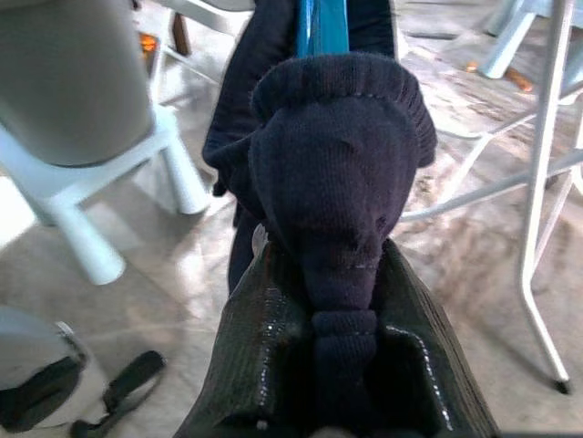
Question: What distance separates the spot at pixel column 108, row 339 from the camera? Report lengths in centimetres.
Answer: 78.6 centimetres.

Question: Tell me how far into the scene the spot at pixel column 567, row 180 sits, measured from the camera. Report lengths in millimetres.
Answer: 921 millimetres.

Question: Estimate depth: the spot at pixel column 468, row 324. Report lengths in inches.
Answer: 33.1 inches.

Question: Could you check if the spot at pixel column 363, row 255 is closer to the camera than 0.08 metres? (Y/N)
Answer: Y.

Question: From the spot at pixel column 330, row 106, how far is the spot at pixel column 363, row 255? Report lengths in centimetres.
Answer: 2.5 centimetres.

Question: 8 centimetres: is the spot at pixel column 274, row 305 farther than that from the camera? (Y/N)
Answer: N.

